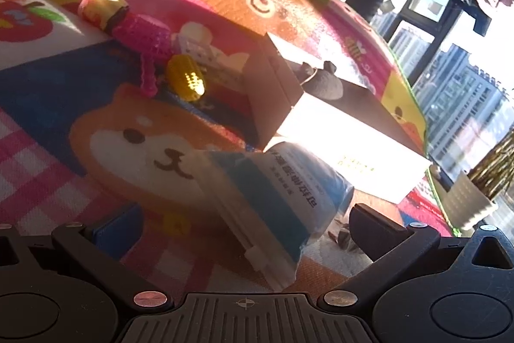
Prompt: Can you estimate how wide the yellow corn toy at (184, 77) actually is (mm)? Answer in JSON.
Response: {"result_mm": 34}

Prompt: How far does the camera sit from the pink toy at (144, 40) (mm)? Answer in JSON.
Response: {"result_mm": 328}

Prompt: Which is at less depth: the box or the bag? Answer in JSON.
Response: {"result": "bag"}

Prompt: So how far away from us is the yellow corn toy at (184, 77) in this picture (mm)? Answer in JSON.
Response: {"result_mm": 286}

